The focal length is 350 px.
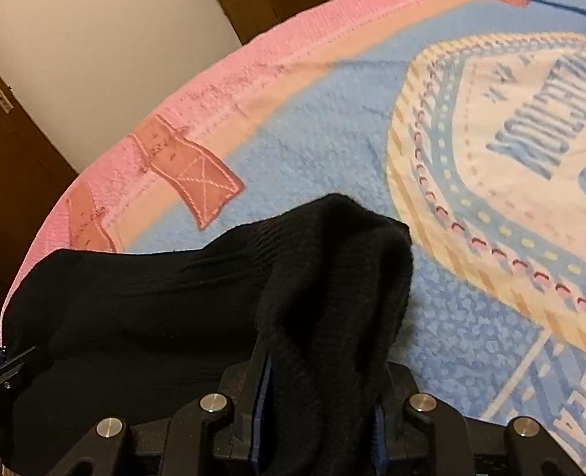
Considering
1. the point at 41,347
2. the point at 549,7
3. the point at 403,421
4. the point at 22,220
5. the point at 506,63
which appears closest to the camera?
the point at 403,421

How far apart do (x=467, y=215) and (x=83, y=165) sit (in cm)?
204.8

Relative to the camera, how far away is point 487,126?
7.56 inches

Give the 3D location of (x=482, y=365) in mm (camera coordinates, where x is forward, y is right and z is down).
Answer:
(118, 75, 51)

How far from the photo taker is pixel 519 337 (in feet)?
0.382

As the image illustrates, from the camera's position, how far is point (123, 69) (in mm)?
1595

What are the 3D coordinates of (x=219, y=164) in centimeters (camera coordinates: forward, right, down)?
(27.9, -6.1, -6.1)

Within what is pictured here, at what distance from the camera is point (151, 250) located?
25.3cm

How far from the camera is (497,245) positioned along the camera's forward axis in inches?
5.74

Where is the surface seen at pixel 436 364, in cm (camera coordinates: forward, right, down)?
(12.7, 5.8, 5.2)

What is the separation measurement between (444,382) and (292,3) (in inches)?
68.30

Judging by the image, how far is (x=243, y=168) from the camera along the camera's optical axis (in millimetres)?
264

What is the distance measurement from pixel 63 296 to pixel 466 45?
37.9 centimetres

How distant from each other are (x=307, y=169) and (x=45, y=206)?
1768 mm

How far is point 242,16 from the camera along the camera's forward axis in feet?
5.262

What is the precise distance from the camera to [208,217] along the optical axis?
248mm

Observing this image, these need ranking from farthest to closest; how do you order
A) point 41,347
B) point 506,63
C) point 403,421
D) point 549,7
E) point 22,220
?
point 22,220 > point 549,7 > point 506,63 > point 41,347 > point 403,421

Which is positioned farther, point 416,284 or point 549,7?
point 549,7

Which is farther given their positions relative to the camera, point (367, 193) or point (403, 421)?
point (367, 193)

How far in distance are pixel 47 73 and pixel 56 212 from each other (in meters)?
1.596

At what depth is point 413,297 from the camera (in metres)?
0.151

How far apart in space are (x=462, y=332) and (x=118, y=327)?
0.162 m

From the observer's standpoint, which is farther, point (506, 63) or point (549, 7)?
point (549, 7)
